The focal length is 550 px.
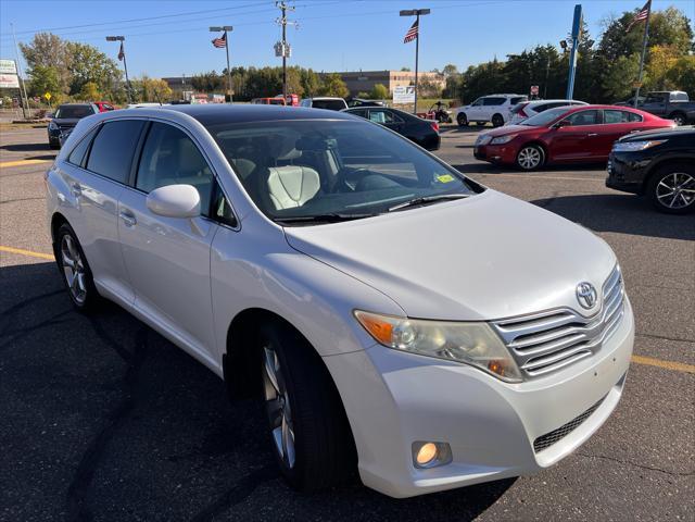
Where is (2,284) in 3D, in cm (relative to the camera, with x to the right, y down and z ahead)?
(-328, 22, 520)

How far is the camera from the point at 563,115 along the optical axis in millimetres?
12734

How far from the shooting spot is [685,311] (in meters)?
4.41

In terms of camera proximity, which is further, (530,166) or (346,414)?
(530,166)

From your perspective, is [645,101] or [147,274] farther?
[645,101]

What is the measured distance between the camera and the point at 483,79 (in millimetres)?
55094

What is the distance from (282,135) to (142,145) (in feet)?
3.17

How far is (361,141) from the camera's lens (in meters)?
3.60

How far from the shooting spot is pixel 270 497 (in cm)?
241

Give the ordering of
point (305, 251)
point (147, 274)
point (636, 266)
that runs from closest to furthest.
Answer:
point (305, 251) < point (147, 274) < point (636, 266)

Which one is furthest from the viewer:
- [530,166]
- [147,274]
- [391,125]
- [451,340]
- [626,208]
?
[391,125]

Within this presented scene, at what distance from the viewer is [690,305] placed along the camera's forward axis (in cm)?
455

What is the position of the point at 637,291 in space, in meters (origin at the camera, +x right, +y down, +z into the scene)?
(2.58, 0.28, 4.87)

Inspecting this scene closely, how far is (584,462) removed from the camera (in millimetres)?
2623

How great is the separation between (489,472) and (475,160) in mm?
14407

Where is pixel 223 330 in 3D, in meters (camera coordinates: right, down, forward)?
(-0.59, 0.33, 2.61)

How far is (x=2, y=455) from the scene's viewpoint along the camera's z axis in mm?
2732

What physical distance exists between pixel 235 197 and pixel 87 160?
212 cm

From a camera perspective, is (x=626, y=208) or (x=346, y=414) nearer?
(x=346, y=414)

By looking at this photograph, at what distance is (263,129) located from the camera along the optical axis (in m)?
3.20

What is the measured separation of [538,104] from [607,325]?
2103 cm

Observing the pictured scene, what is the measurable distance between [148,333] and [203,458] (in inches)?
66.7

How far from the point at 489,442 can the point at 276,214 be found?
1359 millimetres
